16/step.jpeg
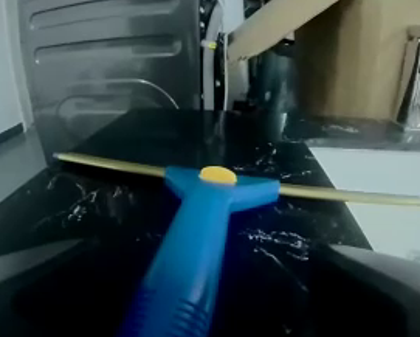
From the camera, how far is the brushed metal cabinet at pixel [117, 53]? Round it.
around 19 inches
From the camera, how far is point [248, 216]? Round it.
around 6 inches
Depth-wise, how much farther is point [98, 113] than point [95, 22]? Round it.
around 4 inches
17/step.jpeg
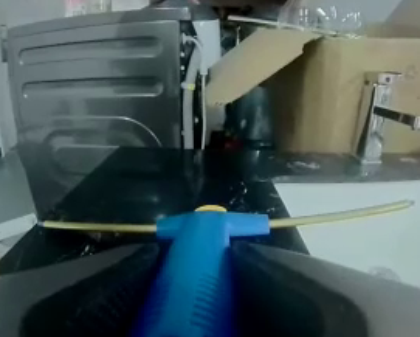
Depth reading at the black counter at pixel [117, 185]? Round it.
around 12 inches
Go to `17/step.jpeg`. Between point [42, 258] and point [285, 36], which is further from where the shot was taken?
point [285, 36]
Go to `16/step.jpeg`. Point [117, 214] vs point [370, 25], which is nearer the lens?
point [117, 214]
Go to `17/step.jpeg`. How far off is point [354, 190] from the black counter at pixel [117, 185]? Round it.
around 14 inches
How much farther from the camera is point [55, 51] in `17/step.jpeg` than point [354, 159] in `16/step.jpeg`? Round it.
8 inches
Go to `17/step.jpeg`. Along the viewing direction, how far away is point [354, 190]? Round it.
around 14 inches
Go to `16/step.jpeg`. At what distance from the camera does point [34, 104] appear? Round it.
around 22 inches
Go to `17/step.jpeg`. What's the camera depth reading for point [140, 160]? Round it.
around 16 inches
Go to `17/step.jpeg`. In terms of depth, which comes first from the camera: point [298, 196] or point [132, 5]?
point [298, 196]
